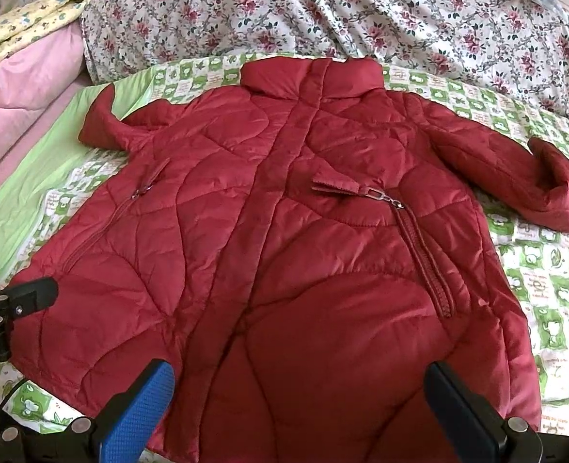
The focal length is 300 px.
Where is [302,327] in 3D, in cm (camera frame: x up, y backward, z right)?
(-6.2, -18.8, 1.2)

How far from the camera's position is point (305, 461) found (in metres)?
0.122

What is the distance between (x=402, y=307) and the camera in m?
0.175

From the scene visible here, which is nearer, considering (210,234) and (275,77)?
(210,234)

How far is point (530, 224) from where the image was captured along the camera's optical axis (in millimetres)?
270

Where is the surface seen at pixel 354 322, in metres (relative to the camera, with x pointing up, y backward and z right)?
(-0.055, -0.173, 0.043)

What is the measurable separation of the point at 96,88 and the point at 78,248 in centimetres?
69.1

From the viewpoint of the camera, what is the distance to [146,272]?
26.7cm

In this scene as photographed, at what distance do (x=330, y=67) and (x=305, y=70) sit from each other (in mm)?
48

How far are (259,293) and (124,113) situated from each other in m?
0.648

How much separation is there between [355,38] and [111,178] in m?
0.539

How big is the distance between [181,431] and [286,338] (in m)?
0.102

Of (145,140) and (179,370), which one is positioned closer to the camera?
(179,370)

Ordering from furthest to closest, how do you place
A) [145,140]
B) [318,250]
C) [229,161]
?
[145,140]
[229,161]
[318,250]

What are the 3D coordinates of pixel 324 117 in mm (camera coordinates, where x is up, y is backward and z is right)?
(178, -437, 60)

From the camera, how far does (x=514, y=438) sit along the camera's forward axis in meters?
0.046

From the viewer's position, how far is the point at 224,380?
0.184m

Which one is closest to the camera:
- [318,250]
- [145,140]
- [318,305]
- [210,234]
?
[318,305]

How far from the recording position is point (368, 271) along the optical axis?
21.8 centimetres

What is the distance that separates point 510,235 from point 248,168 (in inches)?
12.37

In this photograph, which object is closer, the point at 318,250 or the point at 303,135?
the point at 318,250

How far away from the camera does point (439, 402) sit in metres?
0.078

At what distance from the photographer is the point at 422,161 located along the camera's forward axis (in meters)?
0.325
